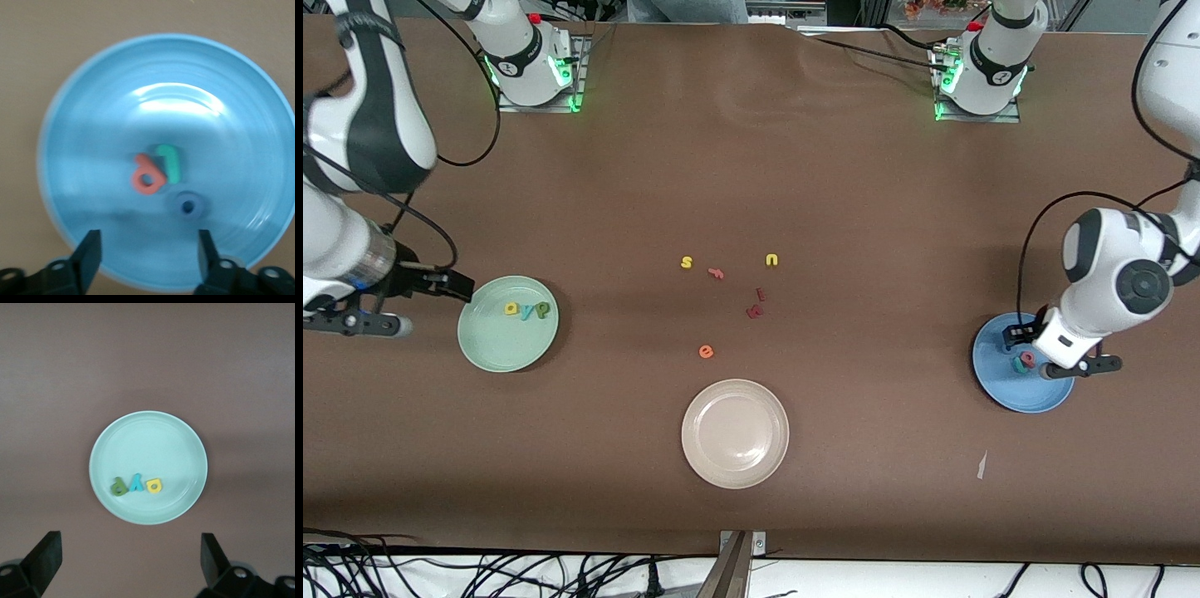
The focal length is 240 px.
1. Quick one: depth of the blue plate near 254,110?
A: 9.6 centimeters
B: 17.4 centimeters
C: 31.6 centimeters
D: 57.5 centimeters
B
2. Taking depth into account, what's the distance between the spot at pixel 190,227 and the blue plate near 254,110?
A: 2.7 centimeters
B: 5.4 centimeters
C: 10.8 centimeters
C
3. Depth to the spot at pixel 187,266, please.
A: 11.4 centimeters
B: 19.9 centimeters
B
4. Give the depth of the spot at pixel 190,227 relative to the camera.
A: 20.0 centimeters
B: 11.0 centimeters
A
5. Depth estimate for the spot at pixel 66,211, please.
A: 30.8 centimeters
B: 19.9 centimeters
B
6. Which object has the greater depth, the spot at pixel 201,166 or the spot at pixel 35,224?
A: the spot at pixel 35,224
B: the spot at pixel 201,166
A
